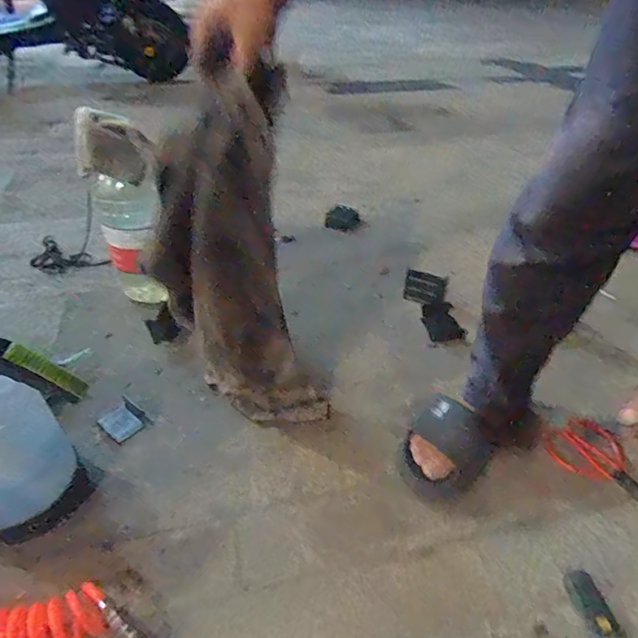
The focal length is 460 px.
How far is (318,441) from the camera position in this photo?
711 mm

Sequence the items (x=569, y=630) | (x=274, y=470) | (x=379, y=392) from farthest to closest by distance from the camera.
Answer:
(x=379, y=392)
(x=274, y=470)
(x=569, y=630)

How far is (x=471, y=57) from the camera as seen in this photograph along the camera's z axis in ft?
6.170

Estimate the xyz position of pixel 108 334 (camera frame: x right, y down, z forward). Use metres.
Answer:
(-0.405, 0.031, 0.908)

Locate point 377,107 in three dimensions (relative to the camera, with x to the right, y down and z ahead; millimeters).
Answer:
(226, -806, 1802)

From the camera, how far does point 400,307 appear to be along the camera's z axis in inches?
38.18

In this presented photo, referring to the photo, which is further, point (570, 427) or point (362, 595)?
point (570, 427)

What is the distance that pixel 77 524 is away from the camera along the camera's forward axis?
0.603 m

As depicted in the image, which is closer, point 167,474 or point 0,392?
point 0,392

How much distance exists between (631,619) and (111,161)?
3.316 feet

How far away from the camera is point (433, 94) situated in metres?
1.857

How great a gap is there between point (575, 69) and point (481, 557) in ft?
6.648

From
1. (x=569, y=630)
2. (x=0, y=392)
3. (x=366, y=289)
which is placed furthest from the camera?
(x=366, y=289)

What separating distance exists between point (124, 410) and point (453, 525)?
523 mm

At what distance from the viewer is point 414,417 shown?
2.420ft

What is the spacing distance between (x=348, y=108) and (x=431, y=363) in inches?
49.25

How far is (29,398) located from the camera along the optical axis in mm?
593

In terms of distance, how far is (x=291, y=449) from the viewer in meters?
0.695

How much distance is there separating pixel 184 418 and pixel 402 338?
0.423 meters

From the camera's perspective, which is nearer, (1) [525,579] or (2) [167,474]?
(1) [525,579]

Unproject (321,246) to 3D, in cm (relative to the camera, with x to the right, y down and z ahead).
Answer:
(0.8, -19.9, 129.7)

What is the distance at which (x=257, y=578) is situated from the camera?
54.9 cm

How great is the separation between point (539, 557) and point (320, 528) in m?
0.278
